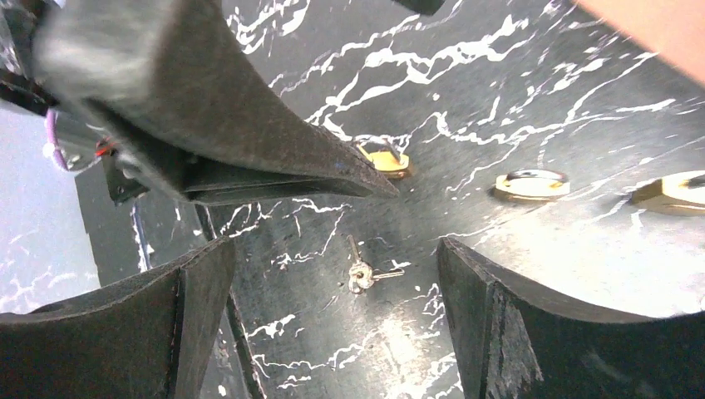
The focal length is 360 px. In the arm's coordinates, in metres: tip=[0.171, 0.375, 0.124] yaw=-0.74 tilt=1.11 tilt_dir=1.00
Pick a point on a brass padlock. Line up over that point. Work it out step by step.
Brass padlock: at (674, 195)
Where the gripper would land: (391, 259)
Error right in the picture ≈ 0.153 m
Error up in the picture ≈ 0.026 m
Picture right, in the arm's axes = (cos(yaw), sin(yaw)) = (cos(-0.74), sin(-0.74)) = (0.738, -0.674)
Picture up, in the arm's axes = (-sin(yaw), cos(yaw)) = (0.674, 0.738)
Move = error right · picture right + error up · picture up = 0.153 · (0.738, -0.674) + 0.026 · (0.674, 0.738) = (0.130, -0.084) m
Target = tip + move = (0.171, 0.375) + (0.130, -0.084) = (0.301, 0.291) m
Length of the move = √(0.130² + (-0.084)²) = 0.155 m
Lined up before the move (within 0.02 m)? 0.155 ≥ 0.02, so no
